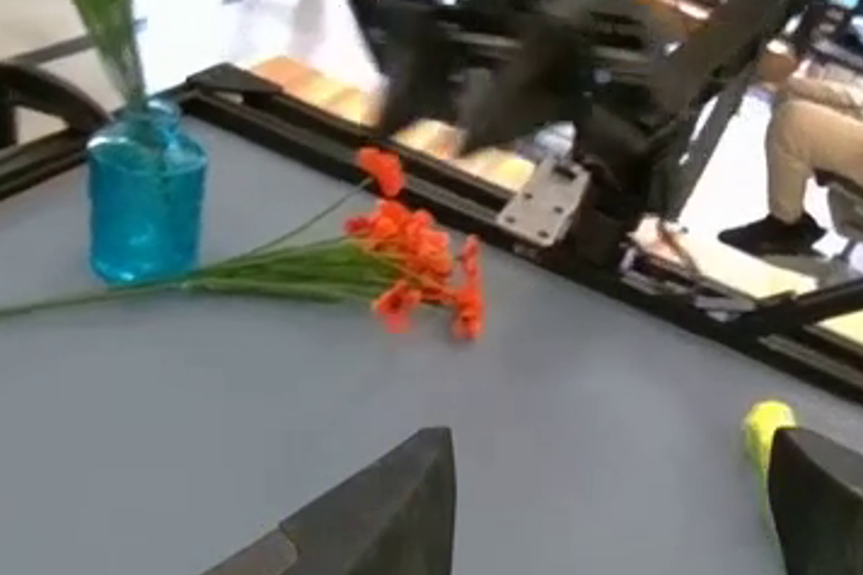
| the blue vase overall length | 10.8 centimetres |
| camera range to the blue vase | 45.2 centimetres |
